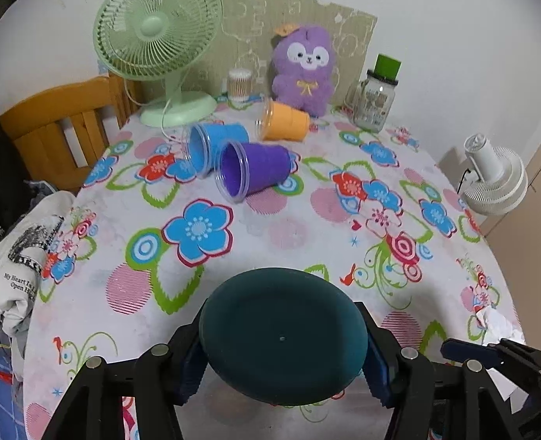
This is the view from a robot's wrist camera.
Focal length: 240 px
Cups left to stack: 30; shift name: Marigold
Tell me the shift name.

The shift name is Marigold.

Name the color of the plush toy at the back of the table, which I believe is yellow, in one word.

Purple

distance camera the blue cup seen at (215,145)

roughly 12 inches

How long would a straight line from the spot at (454,221) to the point seen at (282,337) be?

roughly 17 inches

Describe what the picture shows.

A black gripper holds a dark green, rounded object over a table with a floral cloth, where blue, purple and orange cups, a purple plush toy, a green fan and a jar with a green lid can be seen.

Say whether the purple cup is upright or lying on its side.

Lying on its side

